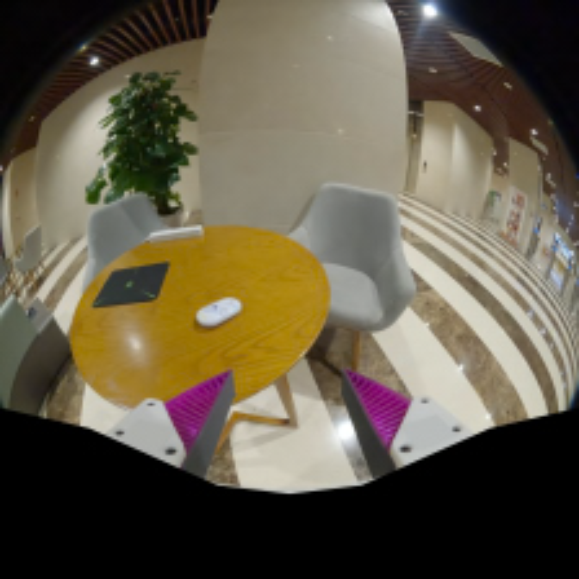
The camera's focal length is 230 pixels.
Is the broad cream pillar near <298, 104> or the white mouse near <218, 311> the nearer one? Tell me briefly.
The white mouse sits closer.
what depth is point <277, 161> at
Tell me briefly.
1187 mm.
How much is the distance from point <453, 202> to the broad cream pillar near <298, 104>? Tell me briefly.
Approximately 6441 mm.
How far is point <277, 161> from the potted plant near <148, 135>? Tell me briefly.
Somewhere around 1126 mm.
